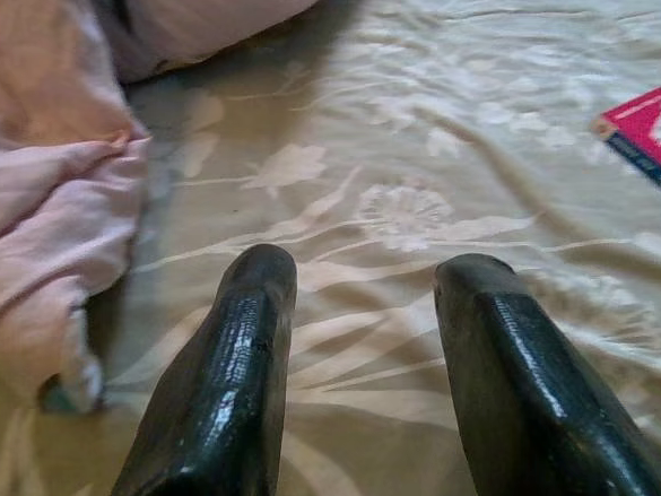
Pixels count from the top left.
The point at column 346, row 475 closer than 90 mm to the lens? Answer: No.
The point at column 120, row 420 closer than 300 mm to the lens? Answer: Yes.
The point at column 652, row 123 closer than 100 mm to the lens? Answer: No.
